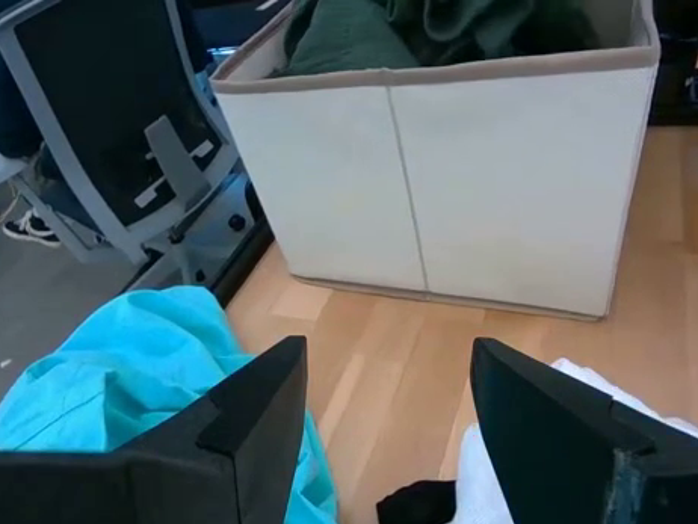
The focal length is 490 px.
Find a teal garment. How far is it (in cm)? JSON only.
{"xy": [151, 352], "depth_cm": 39.1}
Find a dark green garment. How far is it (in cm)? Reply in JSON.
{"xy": [349, 35], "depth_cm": 35.2}
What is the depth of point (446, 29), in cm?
34.2
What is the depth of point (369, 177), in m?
0.356
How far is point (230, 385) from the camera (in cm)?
8.0
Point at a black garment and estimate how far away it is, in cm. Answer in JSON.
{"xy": [416, 508], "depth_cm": 29.3}
